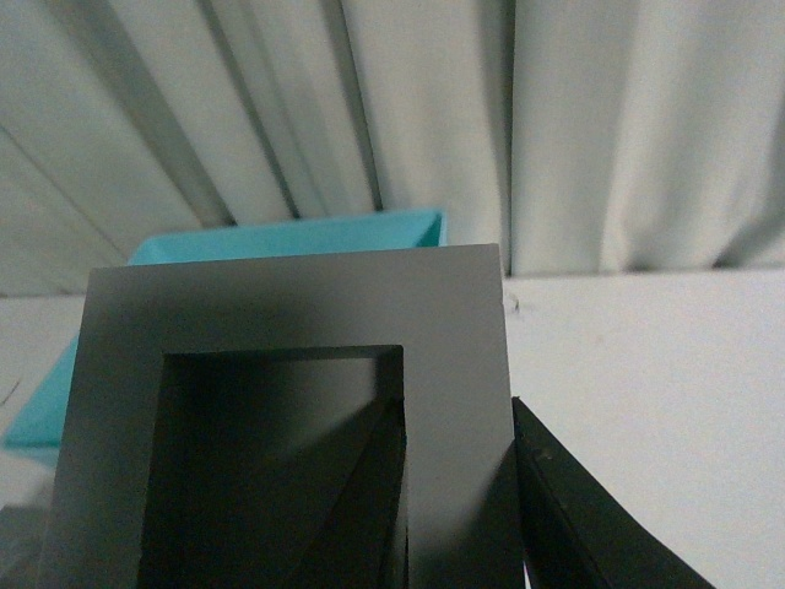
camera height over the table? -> 36.7 cm
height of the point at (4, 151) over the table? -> 19.8 cm
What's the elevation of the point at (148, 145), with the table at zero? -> 17.7 cm
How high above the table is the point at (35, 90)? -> 24.5 cm
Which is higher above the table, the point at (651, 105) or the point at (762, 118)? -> the point at (651, 105)
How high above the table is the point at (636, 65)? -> 20.2 cm
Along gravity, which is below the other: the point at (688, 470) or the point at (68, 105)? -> the point at (688, 470)
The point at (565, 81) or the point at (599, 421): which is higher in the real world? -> the point at (565, 81)
